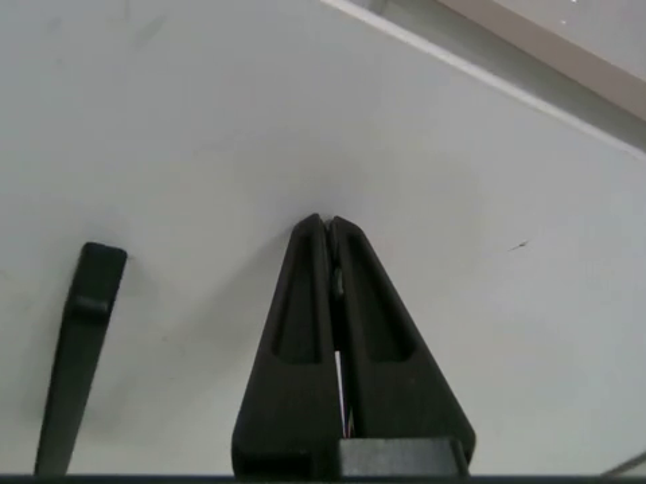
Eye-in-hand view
- point 575,36 depth (from camera) (millimetres): 308
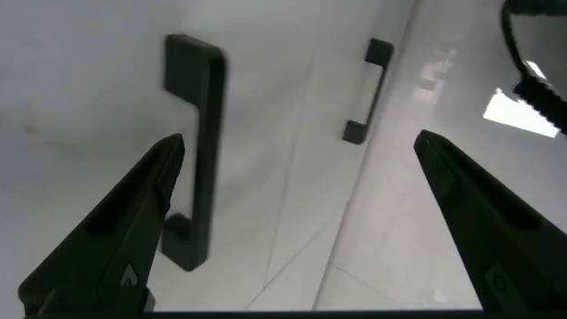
- point 424,42 depth (from camera) (millimetres): 420
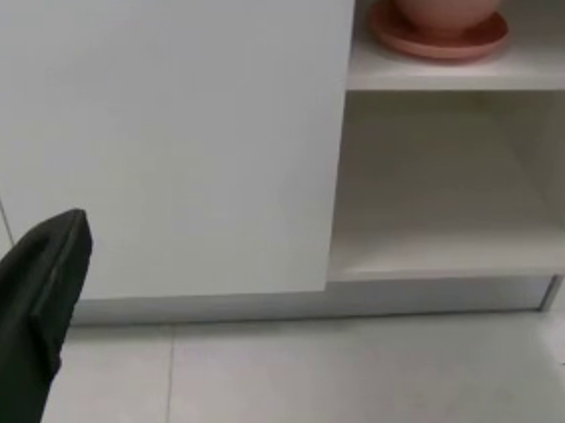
- point 332,140 depth (from camera) (millimetres): 717
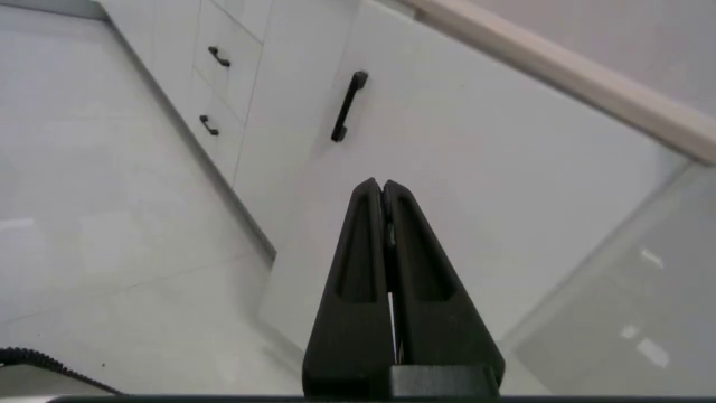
- point 539,294 depth (from camera) (millimetres): 481
